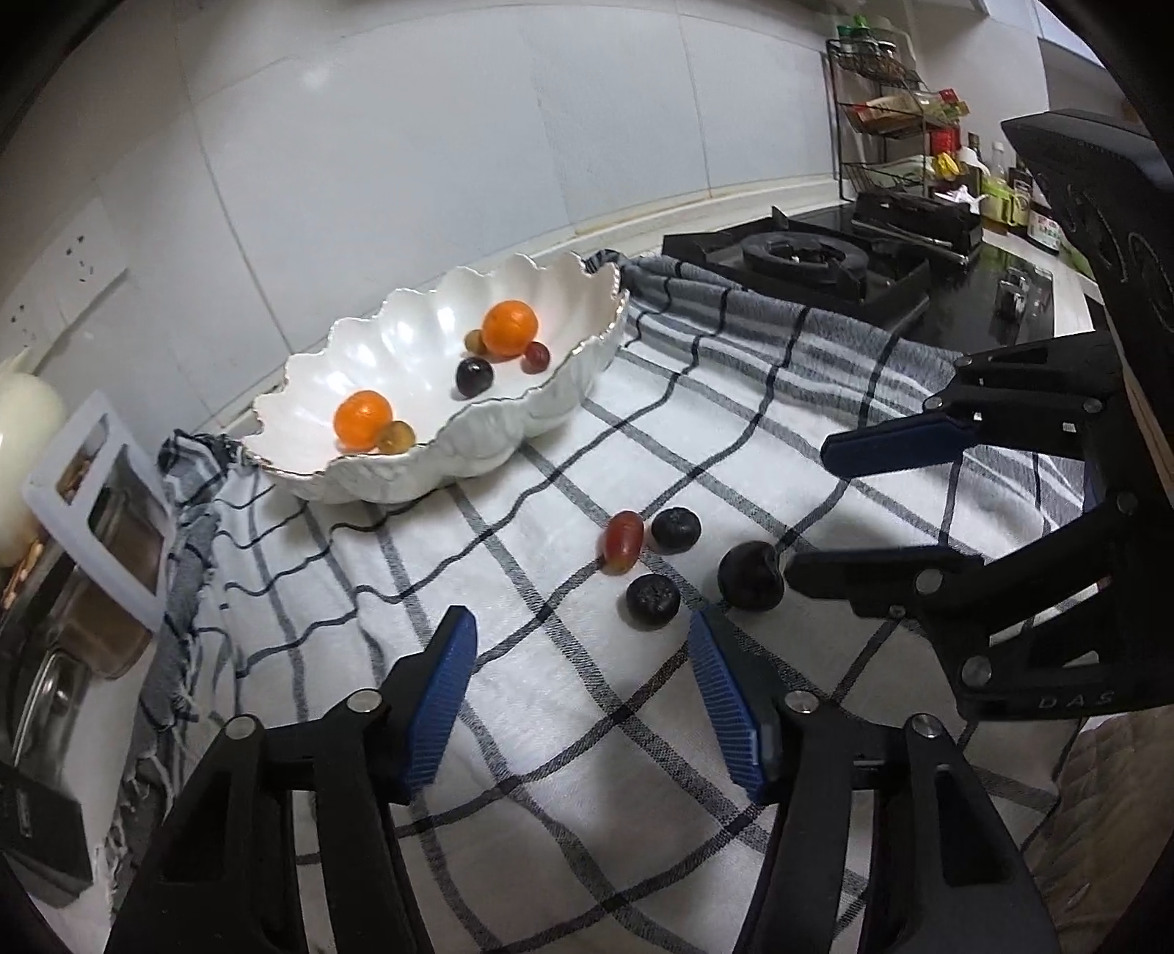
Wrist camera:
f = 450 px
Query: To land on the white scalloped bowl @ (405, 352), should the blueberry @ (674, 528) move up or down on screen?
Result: up
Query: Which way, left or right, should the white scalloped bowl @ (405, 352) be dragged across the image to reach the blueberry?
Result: right
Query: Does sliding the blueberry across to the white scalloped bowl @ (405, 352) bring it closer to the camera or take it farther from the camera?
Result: farther
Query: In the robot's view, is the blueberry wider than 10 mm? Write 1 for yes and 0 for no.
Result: 1
